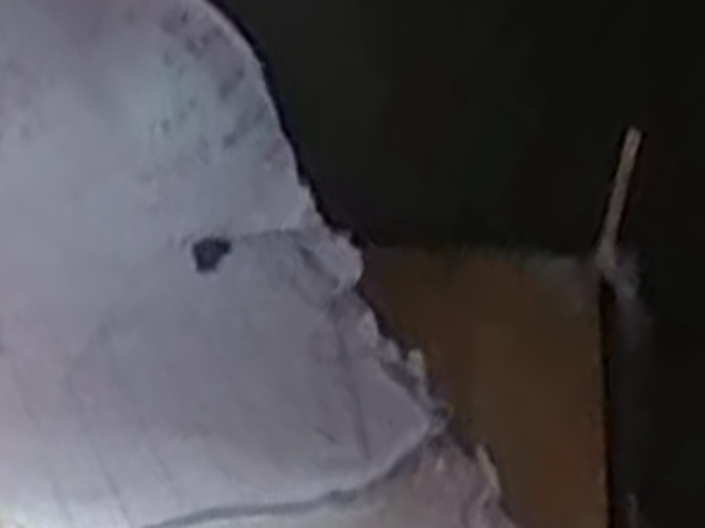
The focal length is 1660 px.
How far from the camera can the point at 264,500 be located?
0.551 m

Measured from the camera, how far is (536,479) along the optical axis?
71.0 centimetres

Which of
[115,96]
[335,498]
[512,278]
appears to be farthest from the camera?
[512,278]

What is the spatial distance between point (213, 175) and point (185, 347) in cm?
7.6

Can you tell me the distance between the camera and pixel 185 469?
0.565 meters

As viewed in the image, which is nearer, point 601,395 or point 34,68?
point 34,68

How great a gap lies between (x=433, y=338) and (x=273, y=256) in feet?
0.299

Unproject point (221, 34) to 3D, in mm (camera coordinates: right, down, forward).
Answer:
(-52, -91, 657)

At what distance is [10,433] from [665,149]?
11.15 inches

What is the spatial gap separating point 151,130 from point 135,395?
3.94 inches

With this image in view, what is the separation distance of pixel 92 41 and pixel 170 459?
158 millimetres

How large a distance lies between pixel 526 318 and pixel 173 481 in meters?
0.215

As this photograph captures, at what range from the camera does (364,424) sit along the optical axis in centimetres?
57.6

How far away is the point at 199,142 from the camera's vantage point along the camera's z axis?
0.645 m

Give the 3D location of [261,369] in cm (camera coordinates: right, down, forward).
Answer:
(-3.4, 3.9, 61.0)

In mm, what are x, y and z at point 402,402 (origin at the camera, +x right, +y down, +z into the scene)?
(18, 49, 586)

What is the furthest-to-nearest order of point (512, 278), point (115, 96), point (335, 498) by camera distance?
point (512, 278)
point (115, 96)
point (335, 498)

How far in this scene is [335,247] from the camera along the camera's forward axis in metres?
0.677

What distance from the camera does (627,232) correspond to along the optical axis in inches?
28.40

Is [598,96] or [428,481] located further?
[598,96]

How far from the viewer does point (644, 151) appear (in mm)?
679

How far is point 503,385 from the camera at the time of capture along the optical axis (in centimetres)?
72.1

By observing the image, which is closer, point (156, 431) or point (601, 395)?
point (156, 431)
